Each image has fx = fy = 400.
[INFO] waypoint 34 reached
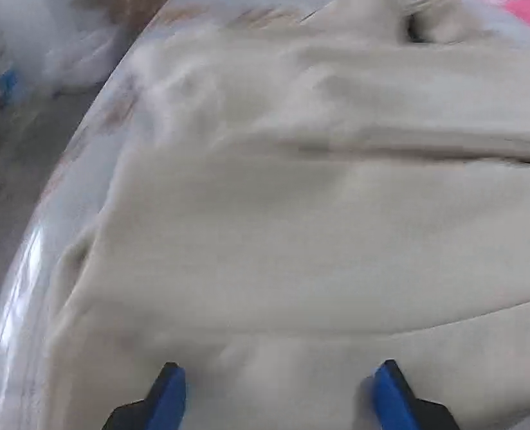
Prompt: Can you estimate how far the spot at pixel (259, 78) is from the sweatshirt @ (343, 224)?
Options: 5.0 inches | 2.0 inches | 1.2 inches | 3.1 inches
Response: 5.0 inches

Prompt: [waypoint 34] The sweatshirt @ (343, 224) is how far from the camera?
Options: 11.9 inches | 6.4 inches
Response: 6.4 inches

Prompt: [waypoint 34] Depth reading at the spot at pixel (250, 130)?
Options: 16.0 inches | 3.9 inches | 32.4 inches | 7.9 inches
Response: 7.9 inches

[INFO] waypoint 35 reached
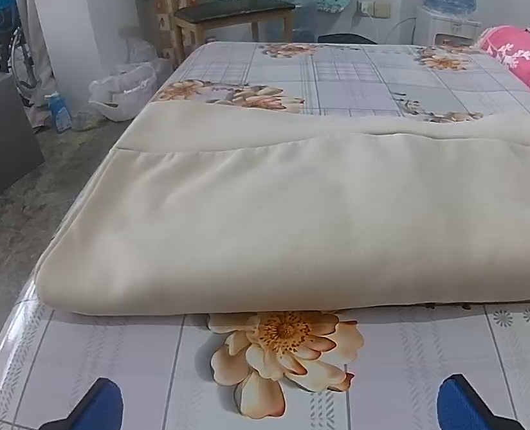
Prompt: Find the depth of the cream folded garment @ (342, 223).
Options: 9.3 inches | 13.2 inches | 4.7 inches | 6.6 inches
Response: 9.3 inches

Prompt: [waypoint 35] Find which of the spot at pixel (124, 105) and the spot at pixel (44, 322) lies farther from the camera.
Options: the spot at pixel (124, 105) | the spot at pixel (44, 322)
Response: the spot at pixel (124, 105)

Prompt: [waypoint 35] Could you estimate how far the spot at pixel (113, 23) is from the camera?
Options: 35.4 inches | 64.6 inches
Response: 64.6 inches

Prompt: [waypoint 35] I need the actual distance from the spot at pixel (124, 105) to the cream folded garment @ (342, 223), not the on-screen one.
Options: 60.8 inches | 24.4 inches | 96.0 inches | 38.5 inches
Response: 60.8 inches

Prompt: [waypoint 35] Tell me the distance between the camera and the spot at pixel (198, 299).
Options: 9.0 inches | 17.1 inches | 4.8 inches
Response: 9.0 inches

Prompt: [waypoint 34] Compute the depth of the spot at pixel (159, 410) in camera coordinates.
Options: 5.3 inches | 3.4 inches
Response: 3.4 inches

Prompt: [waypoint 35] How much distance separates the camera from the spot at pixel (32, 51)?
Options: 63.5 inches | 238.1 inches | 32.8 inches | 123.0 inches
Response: 63.5 inches

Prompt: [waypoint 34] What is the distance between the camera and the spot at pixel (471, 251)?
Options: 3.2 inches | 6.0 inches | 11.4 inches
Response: 6.0 inches

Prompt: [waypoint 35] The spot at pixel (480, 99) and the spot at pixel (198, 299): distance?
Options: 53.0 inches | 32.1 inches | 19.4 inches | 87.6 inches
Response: 19.4 inches

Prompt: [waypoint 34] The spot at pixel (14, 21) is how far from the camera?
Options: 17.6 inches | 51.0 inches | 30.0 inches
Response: 51.0 inches

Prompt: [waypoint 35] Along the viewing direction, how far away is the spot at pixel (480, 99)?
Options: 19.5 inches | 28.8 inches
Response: 19.5 inches

